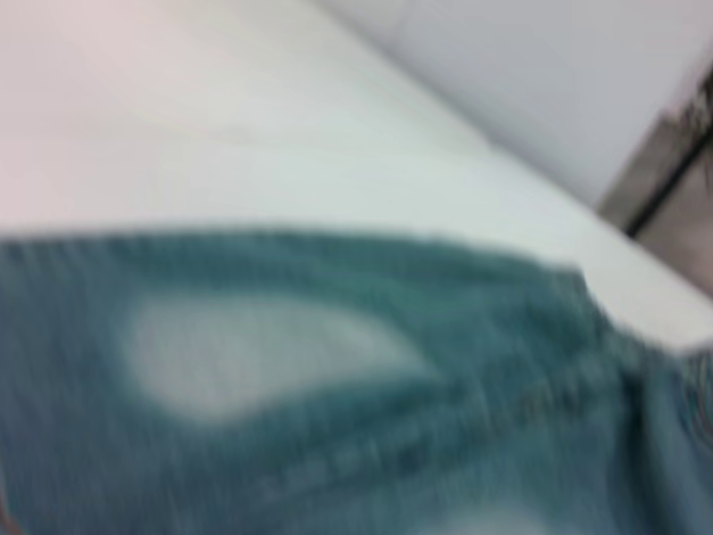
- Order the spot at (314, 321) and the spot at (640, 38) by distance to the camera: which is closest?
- The spot at (314, 321)
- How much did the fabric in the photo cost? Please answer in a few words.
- The photo cannot show that.
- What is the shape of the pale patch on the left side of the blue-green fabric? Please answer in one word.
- Oval
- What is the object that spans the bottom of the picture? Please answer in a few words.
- Blue-green, denim-like fabric
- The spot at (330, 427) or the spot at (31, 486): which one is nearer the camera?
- The spot at (31, 486)
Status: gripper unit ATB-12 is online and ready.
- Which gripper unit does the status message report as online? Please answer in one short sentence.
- The gripper unit reported as online is ATB-12.
